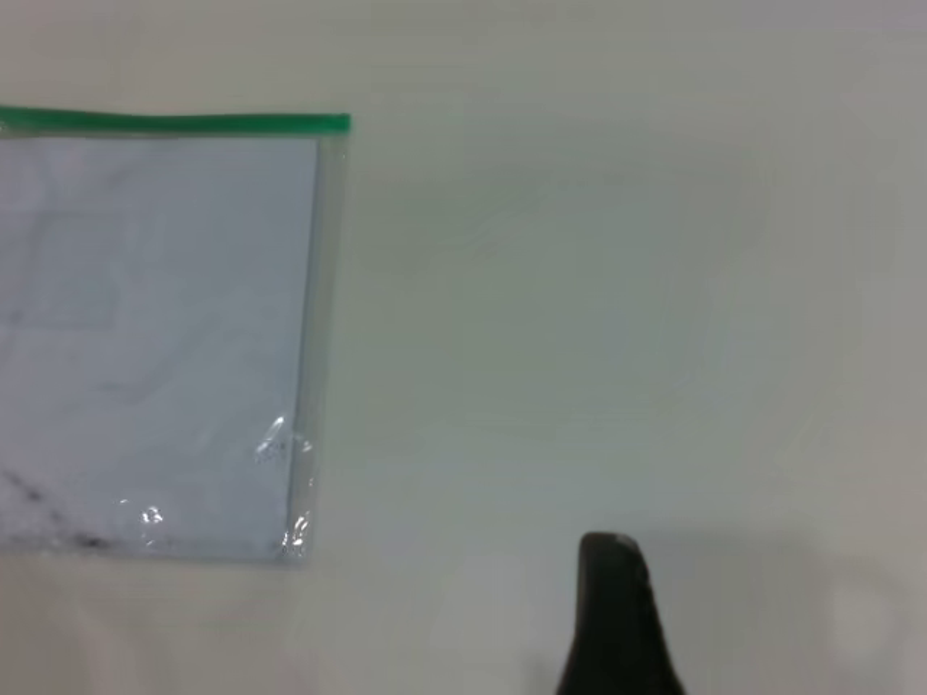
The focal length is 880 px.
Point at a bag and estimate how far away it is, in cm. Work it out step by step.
Position in the image: (160, 333)
Edge pixels: (165, 558), (175, 116)
Span in pixels = √((175 − 165)² + (558 − 116)²) = 442 px
Physical span ≈ 23.9 cm
Depth = focal length × physical span / span in pixels = 880 × 23.9 / 442 = 47.6 cm
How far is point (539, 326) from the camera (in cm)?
44.4
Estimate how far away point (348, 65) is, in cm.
49.3
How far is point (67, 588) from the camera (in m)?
0.425
